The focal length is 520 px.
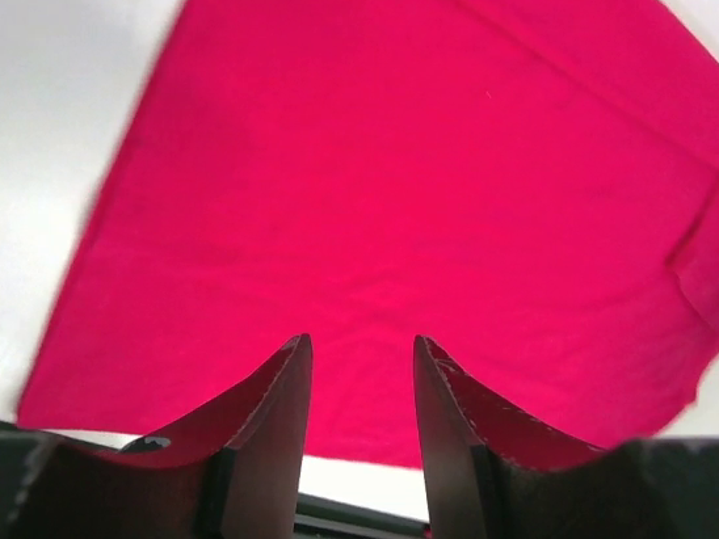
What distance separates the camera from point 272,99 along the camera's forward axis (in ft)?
0.87

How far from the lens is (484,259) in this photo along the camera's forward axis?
14.63 inches

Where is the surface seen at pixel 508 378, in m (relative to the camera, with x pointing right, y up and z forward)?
(0.130, -0.095, 0.445)

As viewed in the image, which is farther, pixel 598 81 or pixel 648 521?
pixel 598 81

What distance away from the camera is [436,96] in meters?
0.30

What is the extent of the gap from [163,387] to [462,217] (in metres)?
0.22

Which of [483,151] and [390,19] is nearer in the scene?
[390,19]

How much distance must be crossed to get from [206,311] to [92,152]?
10.5 centimetres

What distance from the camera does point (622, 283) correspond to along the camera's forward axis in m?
0.45

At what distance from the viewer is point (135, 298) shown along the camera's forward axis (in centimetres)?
28.2

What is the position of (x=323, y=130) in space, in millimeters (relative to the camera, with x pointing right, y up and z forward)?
(-19, 75, 282)

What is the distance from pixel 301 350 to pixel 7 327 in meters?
0.21

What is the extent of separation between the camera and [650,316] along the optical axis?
491 mm

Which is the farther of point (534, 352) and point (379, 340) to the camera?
point (534, 352)

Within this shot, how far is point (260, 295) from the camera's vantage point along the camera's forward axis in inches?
12.28

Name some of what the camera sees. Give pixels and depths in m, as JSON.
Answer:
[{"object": "cloth", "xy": [441, 158], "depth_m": 0.319}]

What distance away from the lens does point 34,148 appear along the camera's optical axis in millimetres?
234

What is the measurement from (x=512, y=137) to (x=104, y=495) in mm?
333
